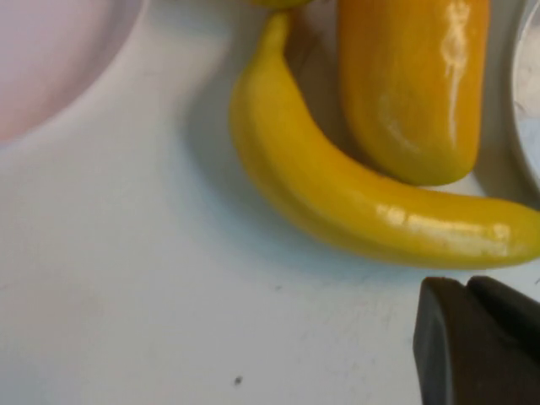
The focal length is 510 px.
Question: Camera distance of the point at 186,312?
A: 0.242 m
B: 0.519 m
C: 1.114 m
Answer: A: 0.242 m

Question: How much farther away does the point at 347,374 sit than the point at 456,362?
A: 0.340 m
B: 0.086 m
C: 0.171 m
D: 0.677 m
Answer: C: 0.171 m

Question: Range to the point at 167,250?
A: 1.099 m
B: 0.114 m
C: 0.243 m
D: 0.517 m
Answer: C: 0.243 m

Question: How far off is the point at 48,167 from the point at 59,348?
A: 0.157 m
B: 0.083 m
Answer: B: 0.083 m

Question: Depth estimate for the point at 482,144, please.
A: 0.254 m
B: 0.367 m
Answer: A: 0.254 m

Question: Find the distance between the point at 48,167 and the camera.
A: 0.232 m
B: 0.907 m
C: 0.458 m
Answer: A: 0.232 m

